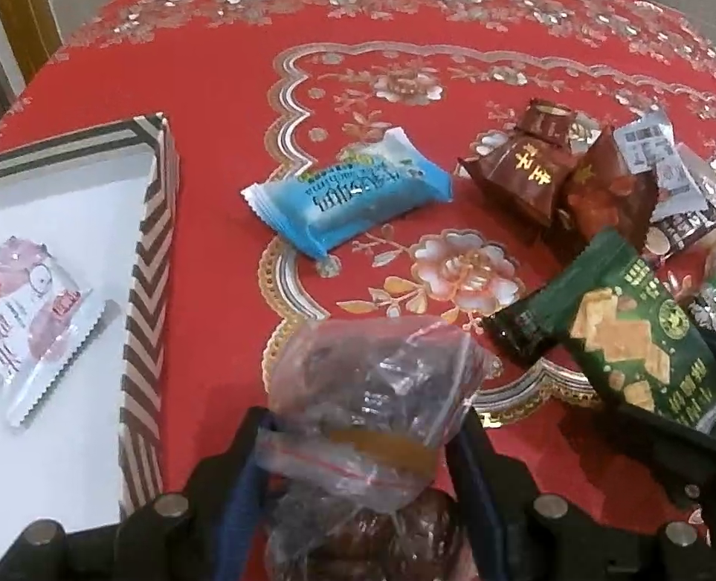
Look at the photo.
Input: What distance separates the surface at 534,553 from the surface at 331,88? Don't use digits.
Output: Eleven inches.
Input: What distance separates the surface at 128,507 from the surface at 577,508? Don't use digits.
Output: Four inches.
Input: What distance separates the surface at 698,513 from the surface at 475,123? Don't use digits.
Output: Nine inches.
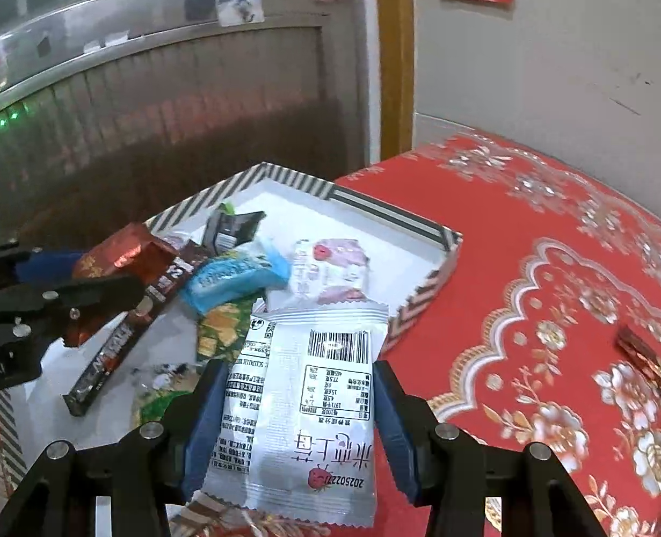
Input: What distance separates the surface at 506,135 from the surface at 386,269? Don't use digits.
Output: Twenty inches.
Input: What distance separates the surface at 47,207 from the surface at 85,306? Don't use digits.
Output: Thirteen inches.
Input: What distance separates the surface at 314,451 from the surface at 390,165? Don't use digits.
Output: Fifteen inches.
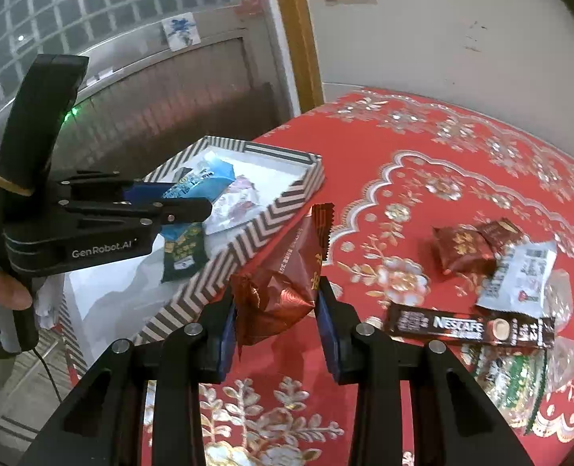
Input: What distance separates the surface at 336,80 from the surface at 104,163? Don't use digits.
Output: Twenty-six inches.
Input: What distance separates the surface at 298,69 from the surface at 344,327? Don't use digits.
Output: Twenty-nine inches.
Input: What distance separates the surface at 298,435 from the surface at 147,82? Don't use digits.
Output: Twenty-three inches.
